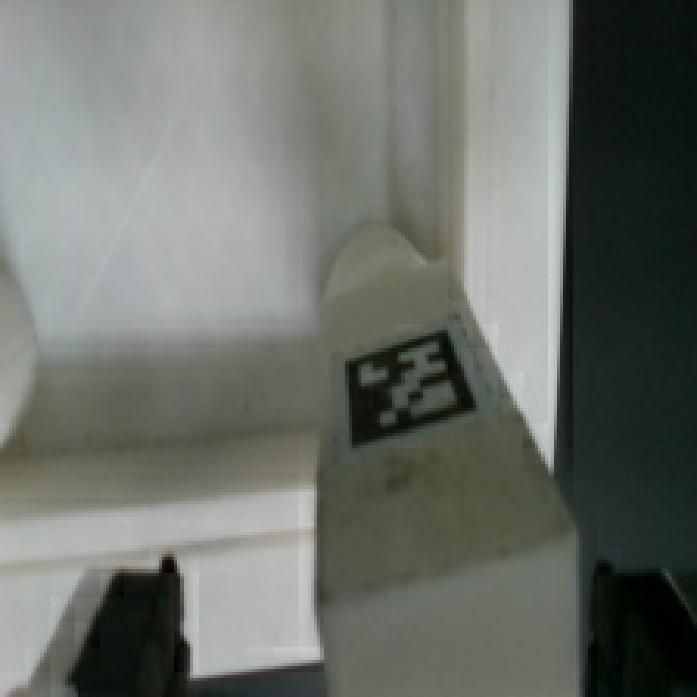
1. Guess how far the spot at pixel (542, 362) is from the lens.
around 0.131 metres
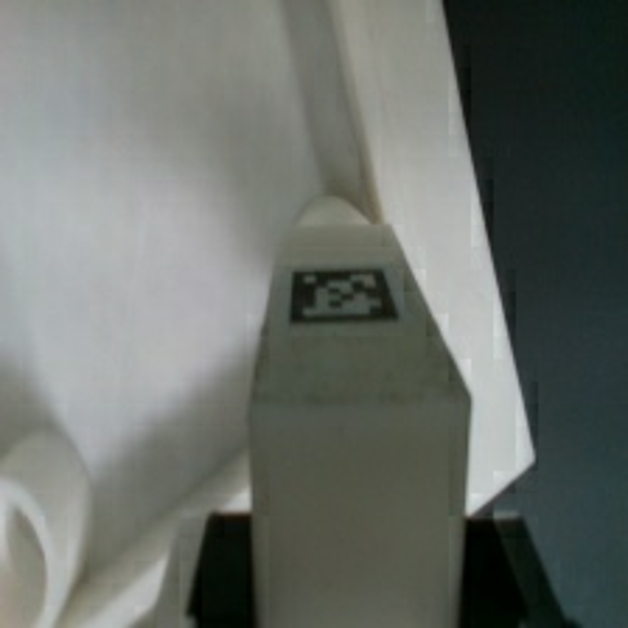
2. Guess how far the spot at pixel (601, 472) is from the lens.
around 0.168 metres
